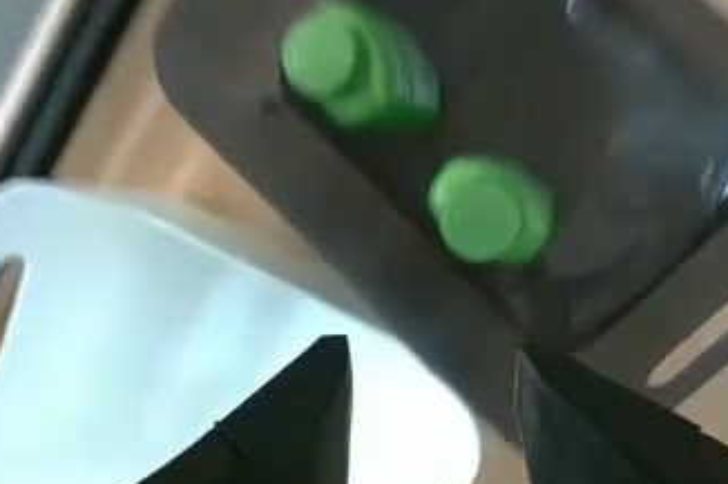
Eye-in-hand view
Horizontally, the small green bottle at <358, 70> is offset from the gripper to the left.
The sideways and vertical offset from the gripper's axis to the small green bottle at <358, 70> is 13 mm to the left and 32 mm up.
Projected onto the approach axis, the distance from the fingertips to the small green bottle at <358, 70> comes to 111 mm.
